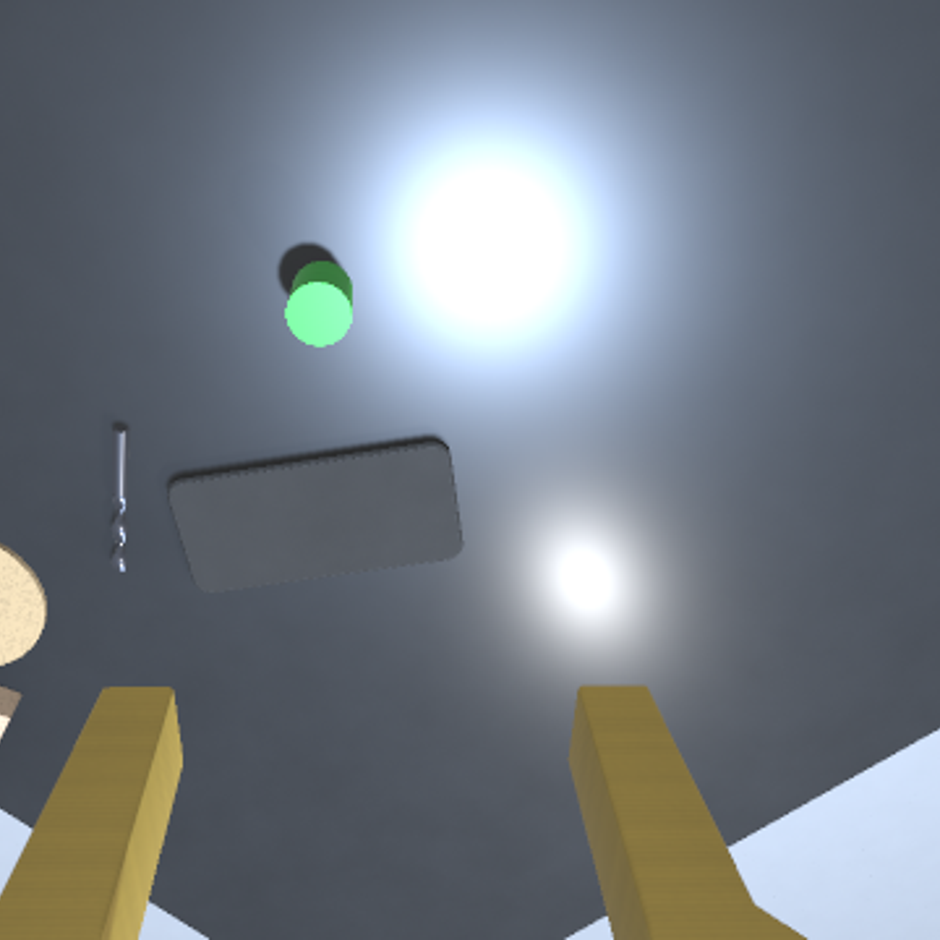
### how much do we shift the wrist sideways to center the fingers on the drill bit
Taken left-right from the claw, the drill bit is located 13.0 cm left.

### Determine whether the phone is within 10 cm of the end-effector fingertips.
no

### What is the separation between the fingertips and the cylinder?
The separation between the fingertips and the cylinder measures 29.3 cm.

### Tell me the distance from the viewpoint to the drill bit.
The range from the camera to the drill bit is 45.0 cm.

